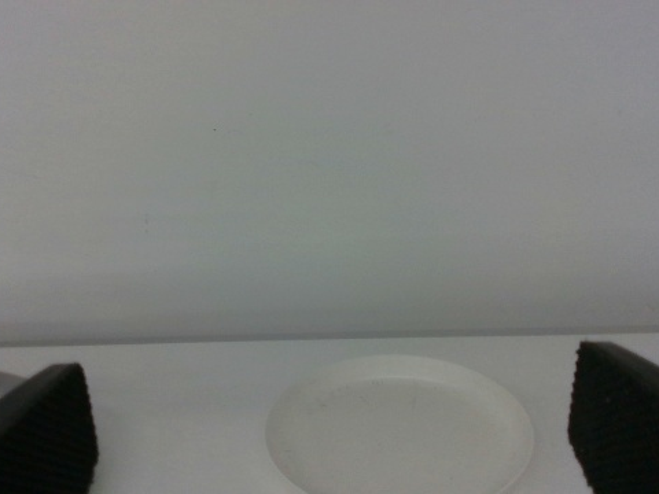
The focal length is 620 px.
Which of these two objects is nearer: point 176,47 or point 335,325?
point 176,47

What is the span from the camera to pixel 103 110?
594 millimetres

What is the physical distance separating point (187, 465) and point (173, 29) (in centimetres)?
38.3

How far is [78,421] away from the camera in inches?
4.42

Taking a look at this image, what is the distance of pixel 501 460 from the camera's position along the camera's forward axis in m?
0.439

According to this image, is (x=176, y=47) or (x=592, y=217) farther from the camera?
(x=592, y=217)

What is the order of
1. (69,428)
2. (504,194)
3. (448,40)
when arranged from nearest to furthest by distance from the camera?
(69,428)
(448,40)
(504,194)

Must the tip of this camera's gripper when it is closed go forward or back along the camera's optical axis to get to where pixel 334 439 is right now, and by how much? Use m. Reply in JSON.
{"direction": "forward", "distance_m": 0.347}

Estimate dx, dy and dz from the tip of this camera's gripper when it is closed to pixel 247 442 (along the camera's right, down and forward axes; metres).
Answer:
(-0.063, 0.114, 0.344)

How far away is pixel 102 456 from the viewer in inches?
17.61

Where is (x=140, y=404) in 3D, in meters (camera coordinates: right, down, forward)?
(-0.158, 0.132, 0.514)

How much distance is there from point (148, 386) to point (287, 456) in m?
0.163

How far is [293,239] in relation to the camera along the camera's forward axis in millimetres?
639

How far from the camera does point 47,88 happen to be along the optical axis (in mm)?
587

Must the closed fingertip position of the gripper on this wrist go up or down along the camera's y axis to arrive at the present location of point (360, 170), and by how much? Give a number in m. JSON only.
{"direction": "up", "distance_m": 0.108}

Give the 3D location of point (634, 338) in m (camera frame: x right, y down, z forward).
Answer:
(0.291, 0.087, 0.608)

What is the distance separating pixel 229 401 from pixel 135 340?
208mm

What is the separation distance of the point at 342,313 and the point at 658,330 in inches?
13.08

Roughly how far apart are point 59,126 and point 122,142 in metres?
0.062

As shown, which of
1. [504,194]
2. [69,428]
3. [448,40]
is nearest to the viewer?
[69,428]

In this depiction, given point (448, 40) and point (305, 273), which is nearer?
point (448, 40)

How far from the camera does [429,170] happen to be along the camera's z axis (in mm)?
616

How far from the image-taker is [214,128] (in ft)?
1.971

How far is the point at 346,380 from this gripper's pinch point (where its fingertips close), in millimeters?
433

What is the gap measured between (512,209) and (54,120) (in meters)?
0.460

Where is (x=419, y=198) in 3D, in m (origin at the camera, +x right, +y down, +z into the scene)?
(0.090, -0.049, 0.625)

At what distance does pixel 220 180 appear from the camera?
0.619 metres
